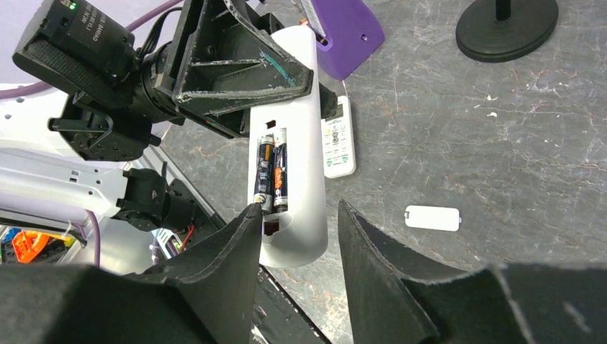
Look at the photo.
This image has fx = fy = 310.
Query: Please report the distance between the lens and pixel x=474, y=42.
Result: about 0.420 m
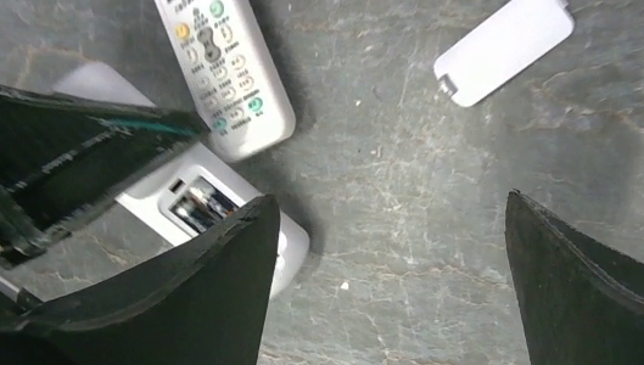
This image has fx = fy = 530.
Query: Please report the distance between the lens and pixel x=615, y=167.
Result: about 0.208 m
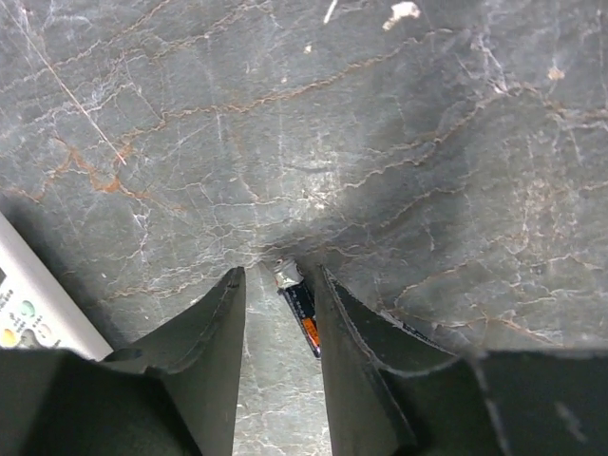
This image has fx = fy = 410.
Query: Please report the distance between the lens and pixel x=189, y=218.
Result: about 0.167 m
